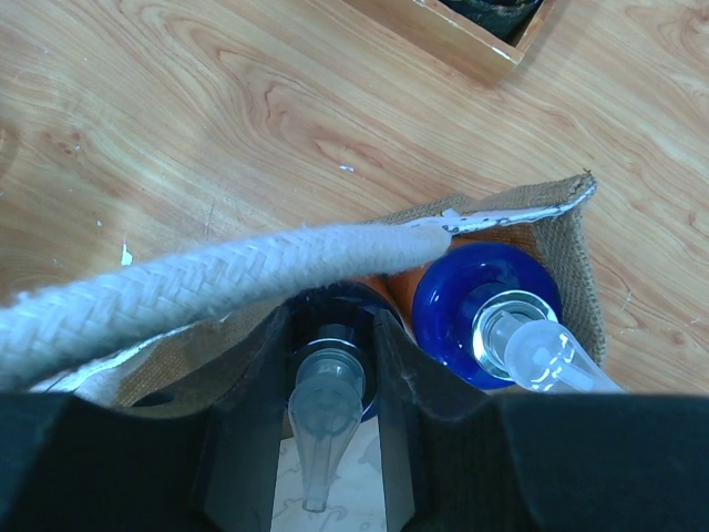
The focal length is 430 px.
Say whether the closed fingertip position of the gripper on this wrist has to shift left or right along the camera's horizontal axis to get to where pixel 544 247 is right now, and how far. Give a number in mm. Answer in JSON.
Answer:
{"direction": "right", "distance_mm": 77}

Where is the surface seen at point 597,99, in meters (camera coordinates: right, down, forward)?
(0.164, -0.109, 0.284)

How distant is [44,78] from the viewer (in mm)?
279

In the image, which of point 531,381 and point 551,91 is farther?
point 551,91

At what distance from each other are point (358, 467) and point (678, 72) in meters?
0.33

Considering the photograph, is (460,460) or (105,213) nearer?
(460,460)

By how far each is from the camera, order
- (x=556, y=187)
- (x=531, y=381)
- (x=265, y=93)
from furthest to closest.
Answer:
(x=265, y=93) > (x=556, y=187) > (x=531, y=381)

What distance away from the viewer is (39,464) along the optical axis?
0.03 m

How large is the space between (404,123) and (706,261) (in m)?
0.23

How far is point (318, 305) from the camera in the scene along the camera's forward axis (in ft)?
0.49

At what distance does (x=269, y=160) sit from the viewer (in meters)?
0.29

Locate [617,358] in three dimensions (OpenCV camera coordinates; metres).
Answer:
(0.187, 0.067, 0.300)

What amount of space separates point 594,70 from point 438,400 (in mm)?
297

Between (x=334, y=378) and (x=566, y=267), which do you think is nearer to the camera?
(x=334, y=378)

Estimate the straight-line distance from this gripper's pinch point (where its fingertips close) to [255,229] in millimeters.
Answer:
158

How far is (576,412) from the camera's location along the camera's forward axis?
0.03m

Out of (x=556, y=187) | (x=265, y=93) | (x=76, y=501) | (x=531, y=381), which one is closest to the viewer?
(x=76, y=501)

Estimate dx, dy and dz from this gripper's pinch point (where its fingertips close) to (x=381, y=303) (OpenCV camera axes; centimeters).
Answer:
(1.7, -0.5, 0.7)

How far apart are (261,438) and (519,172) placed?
252mm

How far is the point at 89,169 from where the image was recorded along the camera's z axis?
285 millimetres

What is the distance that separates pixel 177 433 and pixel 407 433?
3.7 cm

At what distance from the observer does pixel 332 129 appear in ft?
0.93

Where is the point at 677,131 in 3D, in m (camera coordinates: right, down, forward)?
(0.219, -0.089, 0.287)

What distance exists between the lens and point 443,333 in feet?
0.50

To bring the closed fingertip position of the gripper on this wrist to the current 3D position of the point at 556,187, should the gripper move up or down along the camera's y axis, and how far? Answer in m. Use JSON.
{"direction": "up", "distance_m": 0.044}

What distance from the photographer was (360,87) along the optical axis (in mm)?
282

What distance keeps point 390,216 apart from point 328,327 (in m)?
0.15
